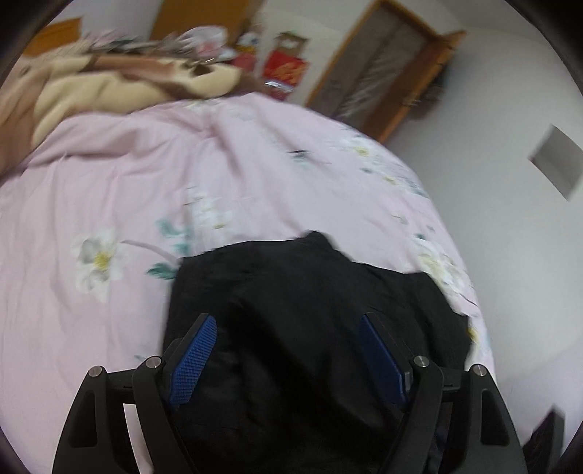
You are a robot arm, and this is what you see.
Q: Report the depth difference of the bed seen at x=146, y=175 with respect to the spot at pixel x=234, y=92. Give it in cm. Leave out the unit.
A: -32.7
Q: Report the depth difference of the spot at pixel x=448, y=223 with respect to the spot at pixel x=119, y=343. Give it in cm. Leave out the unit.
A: 111.0
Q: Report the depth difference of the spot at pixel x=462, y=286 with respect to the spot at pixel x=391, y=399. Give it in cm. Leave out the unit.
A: 40.4
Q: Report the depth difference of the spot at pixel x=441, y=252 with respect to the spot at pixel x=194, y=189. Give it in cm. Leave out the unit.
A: 20.5
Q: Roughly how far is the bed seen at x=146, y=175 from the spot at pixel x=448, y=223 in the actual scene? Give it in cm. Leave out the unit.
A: 167.1
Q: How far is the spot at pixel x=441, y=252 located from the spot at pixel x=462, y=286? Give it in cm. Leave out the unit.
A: 11.6
